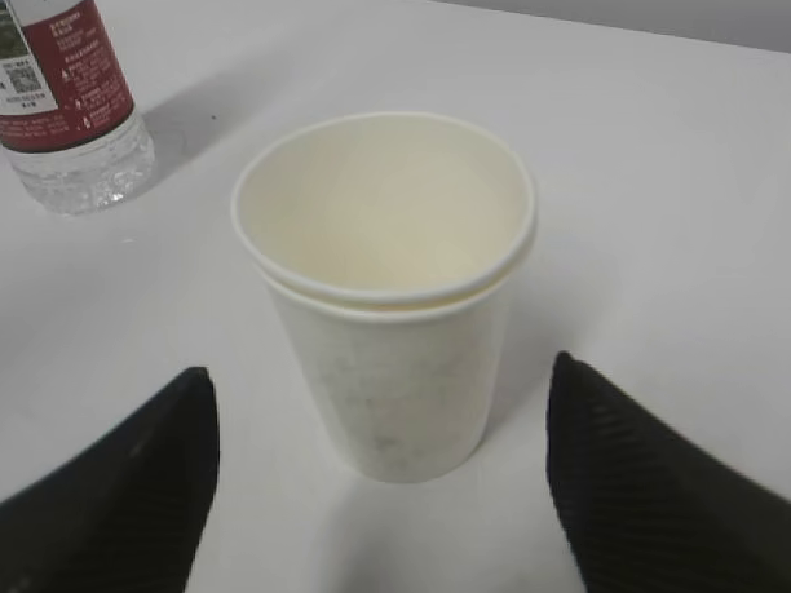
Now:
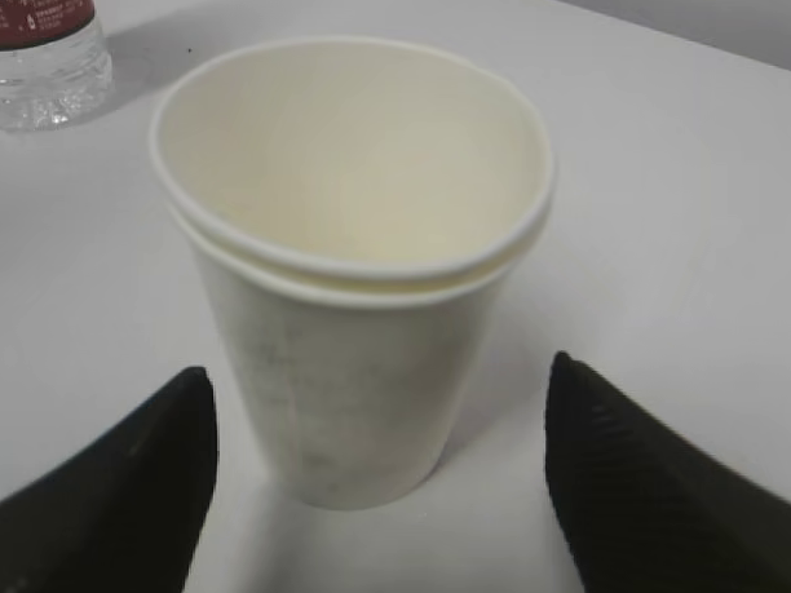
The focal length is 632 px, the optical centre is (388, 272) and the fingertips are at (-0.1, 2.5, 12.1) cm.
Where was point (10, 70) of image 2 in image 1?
[73, 164]
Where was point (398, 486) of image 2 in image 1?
[452, 458]
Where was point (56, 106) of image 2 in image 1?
[112, 187]
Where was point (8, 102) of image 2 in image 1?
[72, 190]
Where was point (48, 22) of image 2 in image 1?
[100, 119]
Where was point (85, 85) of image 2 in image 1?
[135, 165]
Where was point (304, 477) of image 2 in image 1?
[378, 459]
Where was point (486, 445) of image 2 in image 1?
[521, 416]
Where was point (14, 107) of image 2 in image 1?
[78, 193]
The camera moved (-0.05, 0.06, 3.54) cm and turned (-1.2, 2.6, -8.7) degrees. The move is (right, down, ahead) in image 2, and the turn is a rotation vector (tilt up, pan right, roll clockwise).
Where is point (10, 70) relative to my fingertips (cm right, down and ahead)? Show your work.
In image 1: (73, 164)
Lens distortion: small
Corrected for the turn = (73, 164) rotated by (1.2, -2.6, 8.7) degrees = (57, 98)
Parallax in x = 57 - 10 = 47 px
Pixels from centre = 57 - 388 = -331 px
Depth = (focal length · move right - pixels from centre · move ahead) / parallax = (632 · (-0.05) - (-331) · 3.54) / 47 = (-31.6 - (-1171.74)) / 47 = 1140.14 / 47 = 24.3 cm
Right of the camera ≈ -14.3 cm
Down from the camera ≈ -7.7 cm
Offset = (right, down, depth) - fingertips = (-14.3, -7.7, 24.3) - (-0.1, 2.5, 12.1) = (-14.2, -10.2, 12.2) cm
Between the fingers? no
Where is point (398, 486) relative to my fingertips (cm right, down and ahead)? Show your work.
In image 1: (452, 458)
Lens distortion: small
Corrected for the turn = (452, 458) rotated by (1.2, -2.6, 8.7) degrees = (395, 449)
Parallax in y = 449 - 486 = -37 px
Pixels from centre = 449 - 272 = 177 px
Depth = (focal length · move down - pixels from centre · move ahead) / parallax = (632 · 0.06 - 177 · 3.54) / (-37) = (37.92 - 626.58) / (-37) = -588.66 / (-37) = 15.9 cm
Right of the camera = (x - centre x) · depth / focal length = (398 - 388) · 15.9 / 632 = 0.3 cm
Down from the camera = (y - centre y) · depth / focal length = (486 - 272) · 15.9 / 632 = 5.4 cm
Offset = (right, down, depth) - fingertips = (0.3, 5.4, 15.9) - (-0.1, 2.5, 12.1) = (0.4, 2.9, 3.8) cm
Between the fingers? no
